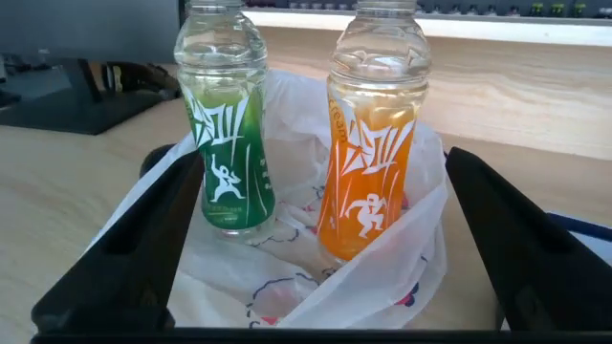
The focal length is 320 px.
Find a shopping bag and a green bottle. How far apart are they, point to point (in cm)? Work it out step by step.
Shopping bag: pixel (392, 286), depth ≈ 22.2 cm
Green bottle: pixel (225, 152), depth ≈ 25.5 cm
Gap across the image ≈ 15.9 cm
Depth gap = 25.5 − 22.2 = 3.3 cm
Distance = √(gap across the image² + depth gap²) = √(15.9² + 3.3²) = 16.2 cm
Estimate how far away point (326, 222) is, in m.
0.258
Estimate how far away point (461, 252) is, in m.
0.303
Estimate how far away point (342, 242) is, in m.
0.245
